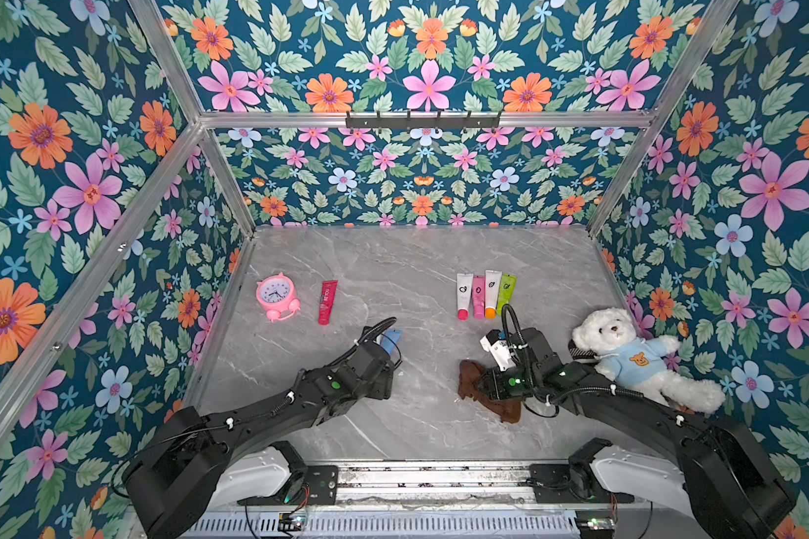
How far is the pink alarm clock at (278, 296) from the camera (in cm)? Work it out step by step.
Physical size ≈ 10.7 cm
Edges: (260, 305), (295, 287)
Size in the image = sqrt((295 - 260)^2 + (305 - 287)^2) = 39 px
Focal length ≈ 360 px
Depth = focal length * physical size / size in the image = 360 * 10.7 / 39 = 98.8 cm
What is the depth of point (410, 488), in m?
0.761
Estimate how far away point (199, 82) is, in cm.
88.3
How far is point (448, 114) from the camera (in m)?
0.951
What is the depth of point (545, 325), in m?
0.990
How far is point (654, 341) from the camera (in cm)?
85.5
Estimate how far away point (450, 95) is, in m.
0.907
